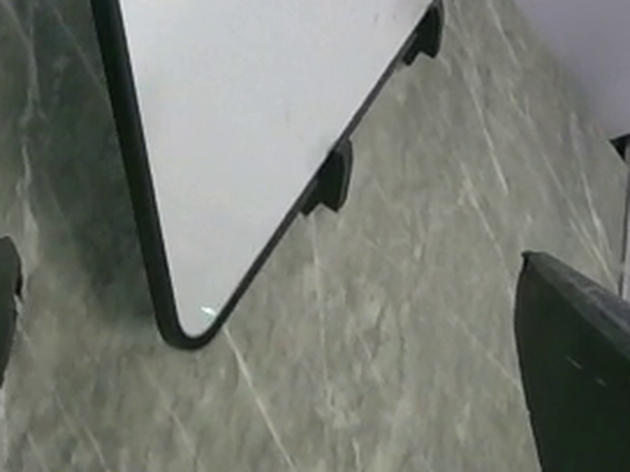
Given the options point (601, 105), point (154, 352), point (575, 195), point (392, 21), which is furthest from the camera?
point (601, 105)

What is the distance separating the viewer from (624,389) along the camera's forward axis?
0.103 meters

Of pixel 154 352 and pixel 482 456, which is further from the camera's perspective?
pixel 482 456

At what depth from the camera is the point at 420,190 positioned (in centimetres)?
49.1

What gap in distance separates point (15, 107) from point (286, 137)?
9.7 centimetres

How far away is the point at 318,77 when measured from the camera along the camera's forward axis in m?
0.356

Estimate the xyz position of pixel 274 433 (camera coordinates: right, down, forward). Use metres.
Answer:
(-0.016, 0.075, 0.355)

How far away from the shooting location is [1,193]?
0.293 m

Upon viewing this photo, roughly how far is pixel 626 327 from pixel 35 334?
21.9 centimetres

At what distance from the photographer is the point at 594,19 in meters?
0.720

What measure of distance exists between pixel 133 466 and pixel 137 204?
0.322ft

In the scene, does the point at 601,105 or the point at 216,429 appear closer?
the point at 216,429

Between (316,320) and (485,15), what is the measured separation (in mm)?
330

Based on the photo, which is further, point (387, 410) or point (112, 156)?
point (387, 410)

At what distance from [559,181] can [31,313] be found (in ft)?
1.444

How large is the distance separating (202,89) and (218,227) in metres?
0.051

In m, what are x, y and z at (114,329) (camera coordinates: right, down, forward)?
(-0.068, 0.032, 0.312)

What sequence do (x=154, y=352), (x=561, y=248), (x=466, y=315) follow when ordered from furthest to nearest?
(x=561, y=248)
(x=466, y=315)
(x=154, y=352)

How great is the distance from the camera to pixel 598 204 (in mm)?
680

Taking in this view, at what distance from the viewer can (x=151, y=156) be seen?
24.8 centimetres

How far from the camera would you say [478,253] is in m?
0.519

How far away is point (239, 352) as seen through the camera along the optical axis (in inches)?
13.93

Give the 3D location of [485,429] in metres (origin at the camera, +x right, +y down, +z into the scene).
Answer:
(0.085, 0.096, 0.466)
